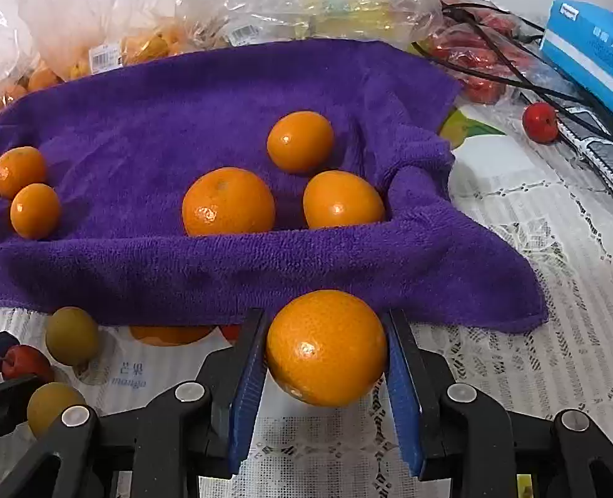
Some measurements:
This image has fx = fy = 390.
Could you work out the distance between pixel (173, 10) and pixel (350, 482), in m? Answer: about 0.39 m
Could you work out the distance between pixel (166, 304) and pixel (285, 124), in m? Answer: about 0.11 m
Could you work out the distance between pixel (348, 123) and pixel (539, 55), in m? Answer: about 0.19 m
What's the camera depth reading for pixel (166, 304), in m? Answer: about 0.15 m
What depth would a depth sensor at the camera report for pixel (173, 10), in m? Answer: about 0.31 m
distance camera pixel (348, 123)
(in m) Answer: about 0.22 m
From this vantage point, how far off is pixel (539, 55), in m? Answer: about 0.25 m
